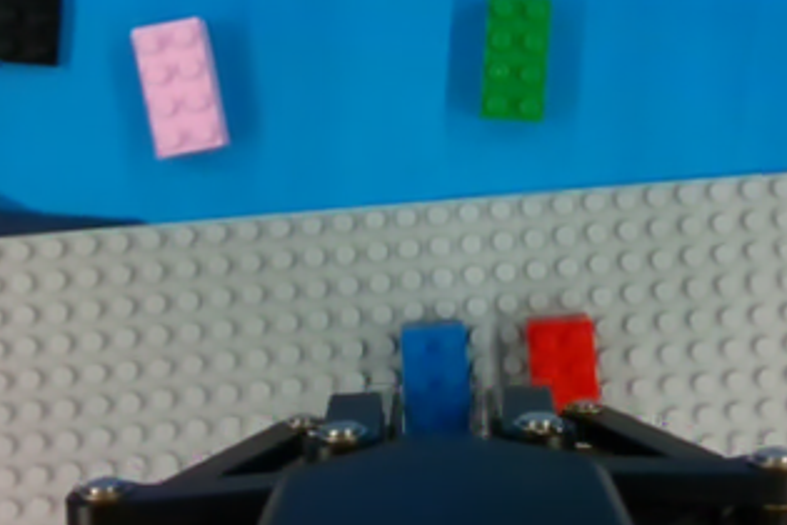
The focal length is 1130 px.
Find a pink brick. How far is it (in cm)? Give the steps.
Pixel: (178, 88)
Opposite edges: (167, 23), (194, 152)
Apparent size = sqrt((194 - 167)^2 + (152 - 23)^2) = 132 px
True size ≈ 3.2 cm
Depth = focal length * true size / apparent size = 1130 * 3.2 / 132 = 27.4 cm
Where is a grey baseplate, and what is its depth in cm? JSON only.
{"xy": [18, 371], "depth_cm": 28.1}
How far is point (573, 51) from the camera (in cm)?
28.6
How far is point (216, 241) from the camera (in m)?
0.281
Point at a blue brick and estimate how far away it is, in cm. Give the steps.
Pixel: (440, 361)
Opposite edges: (400, 381), (470, 377)
Apparent size = sqrt((470 - 400)^2 + (381 - 377)^2) = 70 px
True size ≈ 1.7 cm
Depth = focal length * true size / apparent size = 1130 * 1.7 / 70 = 27.4 cm
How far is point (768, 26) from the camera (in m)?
0.287
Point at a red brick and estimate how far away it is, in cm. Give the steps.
Pixel: (560, 358)
Opposite edges: (531, 364), (595, 358)
Apparent size = sqrt((595 - 531)^2 + (364 - 358)^2) = 64 px
True size ≈ 1.6 cm
Depth = focal length * true size / apparent size = 1130 * 1.6 / 64 = 28.2 cm
